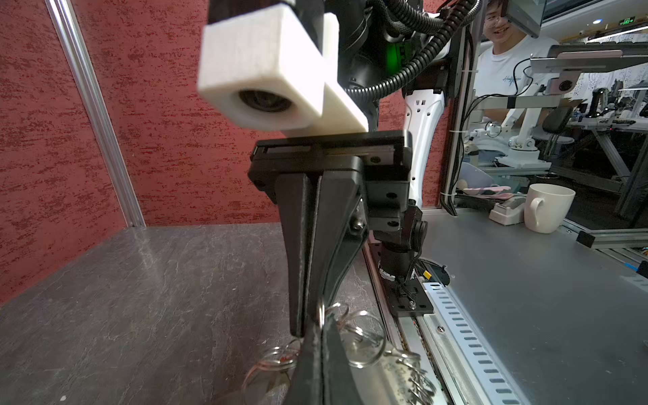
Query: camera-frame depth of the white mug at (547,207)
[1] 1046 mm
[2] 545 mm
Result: [2]
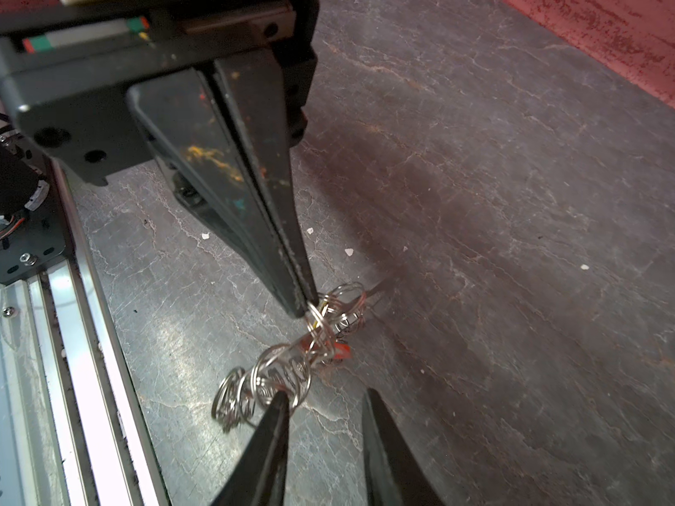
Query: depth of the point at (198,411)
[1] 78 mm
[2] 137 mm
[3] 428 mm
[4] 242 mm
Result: [4]
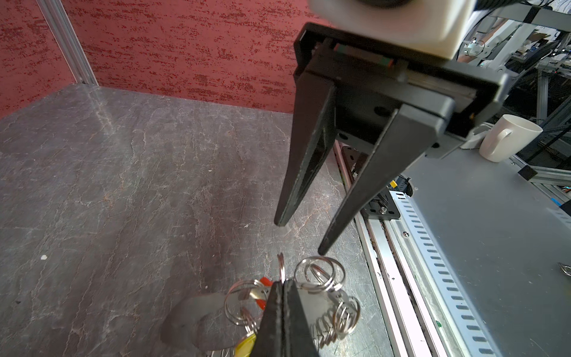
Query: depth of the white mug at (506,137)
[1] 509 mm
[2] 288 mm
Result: [1]
